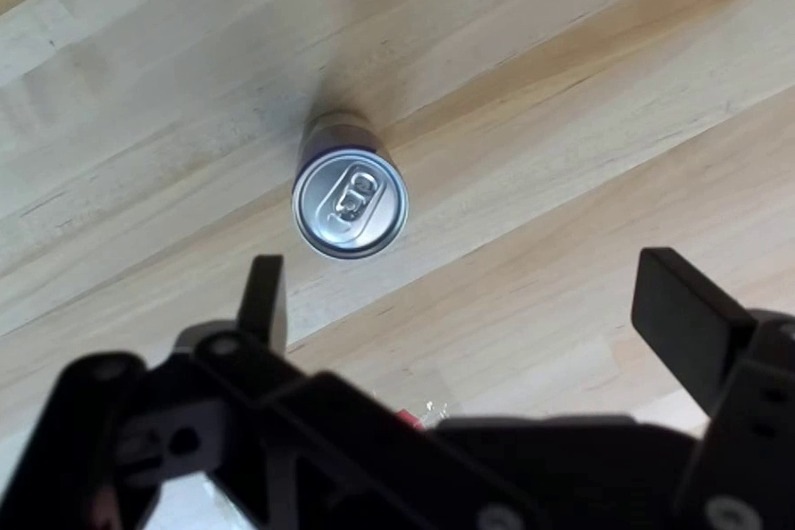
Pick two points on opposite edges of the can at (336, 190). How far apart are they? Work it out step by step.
Physical size ≈ 4.8 cm
Endpoints: (295, 217), (389, 158)
Size in pixels = √((389 − 295)² + (217 − 158)²) = 111 px
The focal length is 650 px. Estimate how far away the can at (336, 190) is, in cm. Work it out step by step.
Depth = focal length × physical size / size in pixels = 650 × 4.8 / 111 = 28.1 cm
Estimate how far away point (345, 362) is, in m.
0.45
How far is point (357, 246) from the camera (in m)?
0.29
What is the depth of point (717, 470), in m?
0.08
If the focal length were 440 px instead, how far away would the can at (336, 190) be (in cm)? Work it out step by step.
Depth = focal length × physical size / size in pixels = 440 × 4.8 / 111 = 19.0 cm
